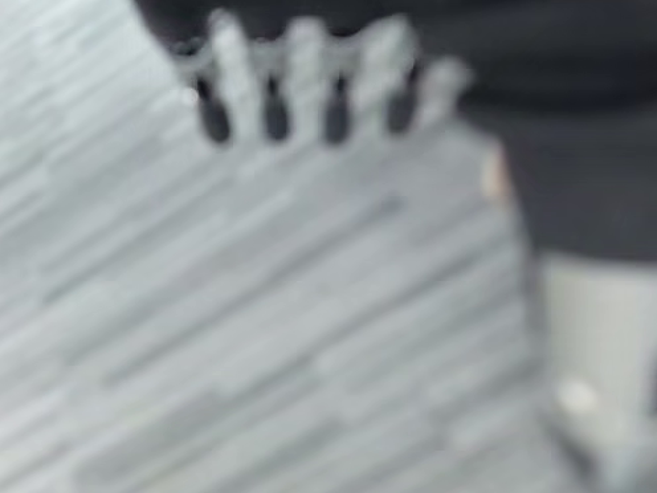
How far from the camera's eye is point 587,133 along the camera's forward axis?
0.073 m

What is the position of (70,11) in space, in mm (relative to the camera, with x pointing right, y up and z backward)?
(-666, 604, -1096)

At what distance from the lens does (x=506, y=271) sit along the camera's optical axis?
1.375ft

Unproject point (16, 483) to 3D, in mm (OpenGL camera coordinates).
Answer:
(-372, -282, -453)

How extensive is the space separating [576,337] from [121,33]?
1090 mm

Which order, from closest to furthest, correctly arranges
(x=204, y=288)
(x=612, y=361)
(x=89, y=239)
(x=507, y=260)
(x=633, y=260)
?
(x=633, y=260) < (x=612, y=361) < (x=507, y=260) < (x=204, y=288) < (x=89, y=239)

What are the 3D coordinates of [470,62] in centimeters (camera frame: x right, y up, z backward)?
(2.4, 3.1, -7.6)

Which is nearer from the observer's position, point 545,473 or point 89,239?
point 545,473

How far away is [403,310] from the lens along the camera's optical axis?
1.406 ft

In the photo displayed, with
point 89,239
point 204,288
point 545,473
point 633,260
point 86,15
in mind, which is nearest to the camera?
point 633,260

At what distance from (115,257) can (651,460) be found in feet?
2.045

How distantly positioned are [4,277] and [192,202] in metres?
0.349

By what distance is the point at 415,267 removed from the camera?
452 millimetres

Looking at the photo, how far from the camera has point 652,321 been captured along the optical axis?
0.127 metres

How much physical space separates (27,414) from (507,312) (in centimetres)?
58.6

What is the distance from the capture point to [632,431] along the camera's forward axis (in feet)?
0.530

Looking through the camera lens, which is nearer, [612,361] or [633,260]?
[633,260]

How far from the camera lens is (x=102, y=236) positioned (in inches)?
24.89

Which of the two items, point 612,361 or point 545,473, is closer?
point 612,361

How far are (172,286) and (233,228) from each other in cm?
11.3

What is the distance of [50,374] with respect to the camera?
52.3 cm

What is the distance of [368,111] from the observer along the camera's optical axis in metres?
0.590
